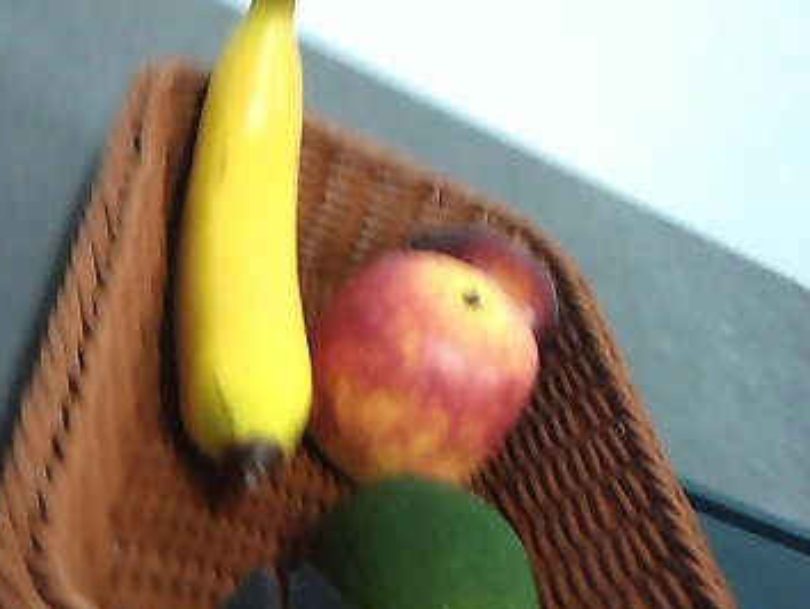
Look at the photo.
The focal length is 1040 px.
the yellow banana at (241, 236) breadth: 38 mm
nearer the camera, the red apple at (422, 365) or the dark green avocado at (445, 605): the dark green avocado
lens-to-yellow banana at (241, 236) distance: 321 mm
